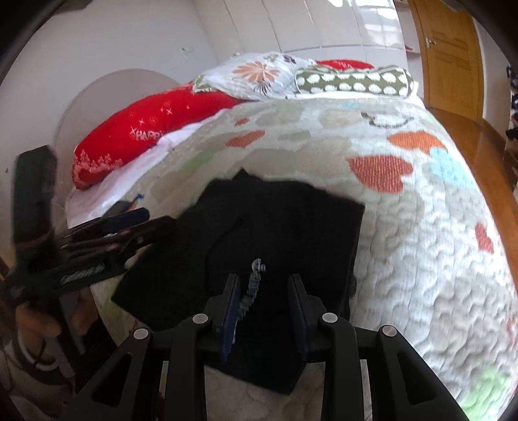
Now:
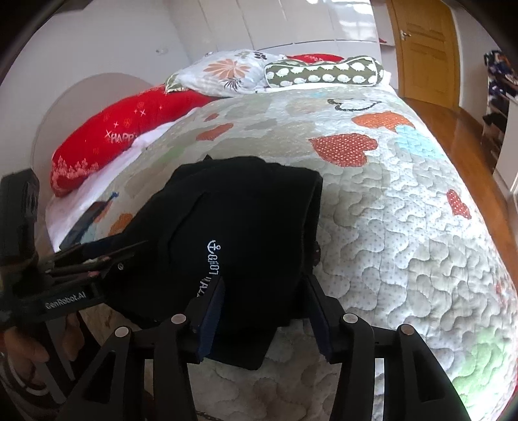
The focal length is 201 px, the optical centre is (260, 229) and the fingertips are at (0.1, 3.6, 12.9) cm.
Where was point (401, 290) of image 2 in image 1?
[425, 326]
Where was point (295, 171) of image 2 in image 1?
[340, 202]
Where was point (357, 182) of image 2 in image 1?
[393, 211]
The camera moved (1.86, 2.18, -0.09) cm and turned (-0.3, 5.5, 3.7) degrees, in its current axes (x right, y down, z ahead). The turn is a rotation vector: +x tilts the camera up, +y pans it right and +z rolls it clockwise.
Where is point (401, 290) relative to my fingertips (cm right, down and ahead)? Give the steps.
Same point in image 1: (425, 326)
Lens distortion: too large to triangulate
Estimated depth: about 11.2 cm
Right of the camera: about 10.0 cm
Down from the camera: about 4.3 cm
From the fingertips = (right, down, depth) - fingertips = (10.0, 4.3, 11.2) - (0.1, 3.6, 12.9) = (9.9, 0.7, -1.7) cm
Between the fingers? no
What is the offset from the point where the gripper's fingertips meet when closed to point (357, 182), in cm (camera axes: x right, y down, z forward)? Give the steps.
Same point in image 1: (393, 211)
Lens distortion: too large to triangulate
Estimated depth: about 18.9 cm
Right of the camera: about 10.3 cm
Down from the camera: about -5.0 cm
From the fingertips = (right, down, depth) - fingertips = (10.3, -5.0, 18.9) - (0.1, 3.6, 12.9) = (10.2, -8.6, 6.0) cm
Between the fingers? no
